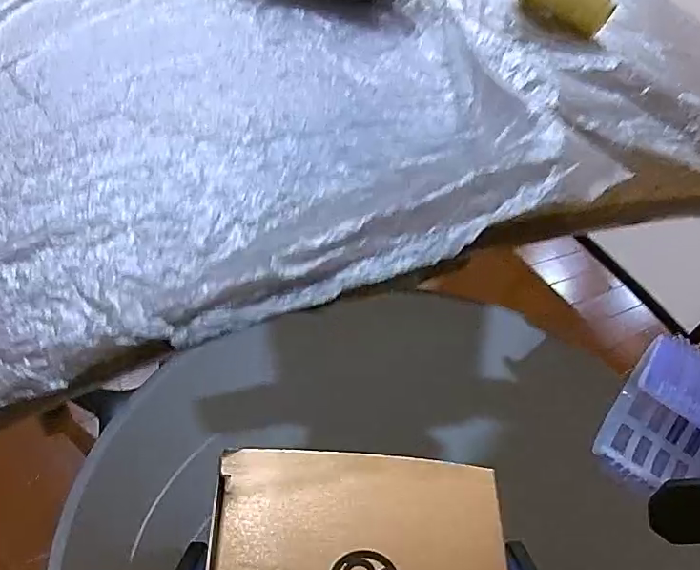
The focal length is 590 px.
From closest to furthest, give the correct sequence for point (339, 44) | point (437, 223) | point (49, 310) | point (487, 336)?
1. point (49, 310)
2. point (437, 223)
3. point (339, 44)
4. point (487, 336)

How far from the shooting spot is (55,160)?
12.4 centimetres

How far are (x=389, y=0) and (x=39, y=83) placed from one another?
0.432 ft

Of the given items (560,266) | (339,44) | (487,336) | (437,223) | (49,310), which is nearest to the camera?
(49,310)

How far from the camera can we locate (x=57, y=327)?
9.6 cm

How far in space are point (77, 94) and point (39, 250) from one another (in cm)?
6.1

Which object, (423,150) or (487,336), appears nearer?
(423,150)

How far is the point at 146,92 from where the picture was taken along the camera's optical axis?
0.146 meters

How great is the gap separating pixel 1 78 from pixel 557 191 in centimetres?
16.2

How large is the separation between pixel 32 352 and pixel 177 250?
1.32 inches

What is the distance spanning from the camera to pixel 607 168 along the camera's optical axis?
0.157m

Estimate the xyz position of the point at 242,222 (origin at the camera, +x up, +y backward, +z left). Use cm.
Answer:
(1.3, -11.8, 2.1)

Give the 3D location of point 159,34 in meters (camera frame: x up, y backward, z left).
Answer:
(0.083, -0.171, 0.060)

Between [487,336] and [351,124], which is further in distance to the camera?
[487,336]

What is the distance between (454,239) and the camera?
13.2 cm

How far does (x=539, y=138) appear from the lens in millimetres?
159

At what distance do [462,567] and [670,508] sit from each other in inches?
2.99

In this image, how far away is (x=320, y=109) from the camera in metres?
0.149

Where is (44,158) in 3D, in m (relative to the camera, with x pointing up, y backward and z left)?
(0.033, -0.124, 0.071)

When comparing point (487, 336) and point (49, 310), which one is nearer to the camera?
point (49, 310)

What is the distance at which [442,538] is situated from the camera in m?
0.103

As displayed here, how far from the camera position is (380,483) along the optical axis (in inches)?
4.35

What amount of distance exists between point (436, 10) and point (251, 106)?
0.355 ft
